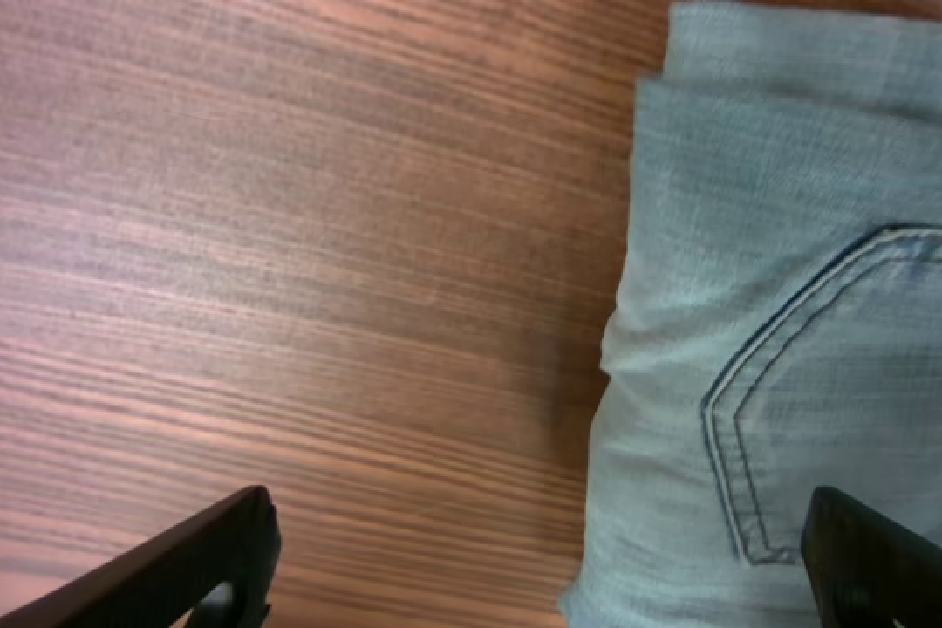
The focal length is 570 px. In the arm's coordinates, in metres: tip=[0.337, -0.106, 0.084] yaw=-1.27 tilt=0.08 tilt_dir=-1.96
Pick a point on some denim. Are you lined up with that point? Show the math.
Denim: pixel (852, 341)
Where the gripper would land: (523, 274)
Gap right in the picture ≈ 0.110 m
Gap up in the picture ≈ -0.021 m
Picture right, in the arm's axes = (cos(yaw), sin(yaw)) = (cos(-1.27), sin(-1.27)) = (0.296, -0.955)
Picture up, in the arm's axes = (-sin(yaw), cos(yaw)) = (0.955, 0.296)
Move = gap right × picture right + gap up × picture up = 0.110 × (0.296, -0.955) + (-0.021) × (0.955, 0.296) = (0.013, -0.111) m
Goal = tip + move = (0.337, -0.106) + (0.013, -0.111) = (0.350, -0.217) m
Length of the move = √(0.013² + (-0.111)²) = 0.112 m
Lined up (within 0.02 m)? 0.112 ≥ 0.02, so no
